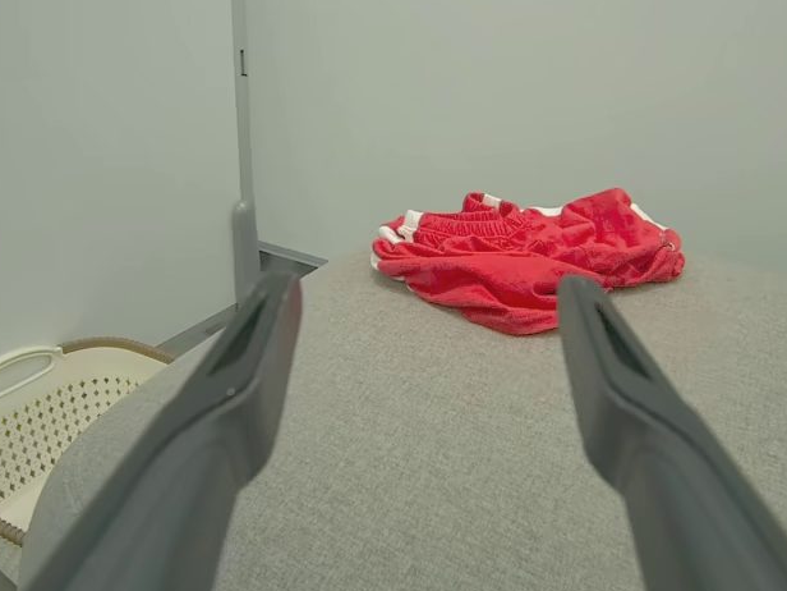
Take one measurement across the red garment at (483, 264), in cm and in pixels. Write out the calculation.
Physical span ~ 24.4 cm
Endpoints: (377, 268), (682, 257)
Span in pixels = sqrt((682 - 377)**2 + (268 - 257)**2) = 305 px
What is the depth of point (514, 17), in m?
0.890
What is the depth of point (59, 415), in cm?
78.2
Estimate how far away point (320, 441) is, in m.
0.333
